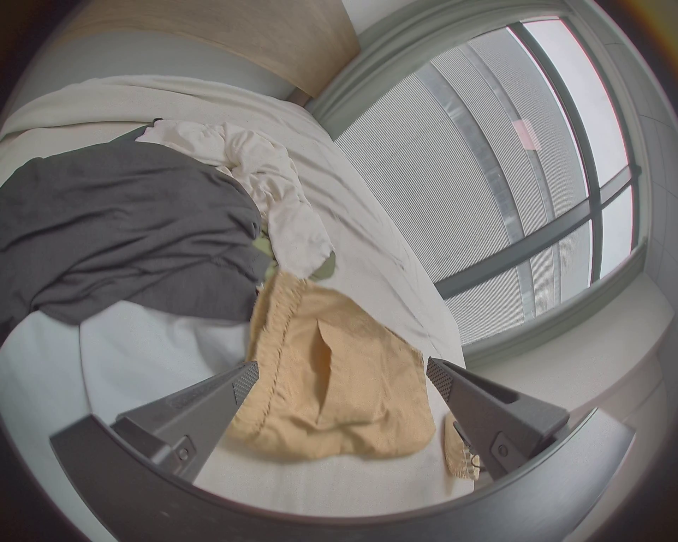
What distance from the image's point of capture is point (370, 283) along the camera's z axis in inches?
17.10

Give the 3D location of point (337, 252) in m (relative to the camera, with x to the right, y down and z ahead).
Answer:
(-0.003, -0.038, 0.383)

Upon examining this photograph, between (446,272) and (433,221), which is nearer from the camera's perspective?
(433,221)

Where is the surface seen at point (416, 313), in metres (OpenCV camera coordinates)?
(0.271, 0.148, 0.596)

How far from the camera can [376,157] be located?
0.996 m

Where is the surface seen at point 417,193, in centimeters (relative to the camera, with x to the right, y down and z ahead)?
(50.5, -49.7, 105.9)

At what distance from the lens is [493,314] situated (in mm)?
1269

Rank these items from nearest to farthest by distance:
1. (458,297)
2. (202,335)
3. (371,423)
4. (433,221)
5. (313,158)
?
(202,335)
(371,423)
(313,158)
(433,221)
(458,297)

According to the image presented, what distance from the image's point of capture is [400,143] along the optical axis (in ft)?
3.028

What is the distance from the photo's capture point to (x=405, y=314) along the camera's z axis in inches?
20.20

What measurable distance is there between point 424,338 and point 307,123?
0.994m

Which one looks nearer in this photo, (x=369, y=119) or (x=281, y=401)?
(x=281, y=401)

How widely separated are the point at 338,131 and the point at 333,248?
3.050 ft

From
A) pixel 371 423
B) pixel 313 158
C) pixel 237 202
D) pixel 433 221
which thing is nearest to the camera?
pixel 237 202

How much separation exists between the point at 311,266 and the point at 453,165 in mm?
1166

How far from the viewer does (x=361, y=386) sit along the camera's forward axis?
216 mm

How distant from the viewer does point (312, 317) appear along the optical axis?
0.627 feet

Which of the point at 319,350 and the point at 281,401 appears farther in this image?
the point at 319,350

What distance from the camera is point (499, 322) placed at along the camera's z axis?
50.58 inches

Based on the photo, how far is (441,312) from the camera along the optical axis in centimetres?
101.5

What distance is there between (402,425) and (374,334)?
0.174 m

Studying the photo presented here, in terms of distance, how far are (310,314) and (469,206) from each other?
1304 millimetres

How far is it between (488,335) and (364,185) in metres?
1.729
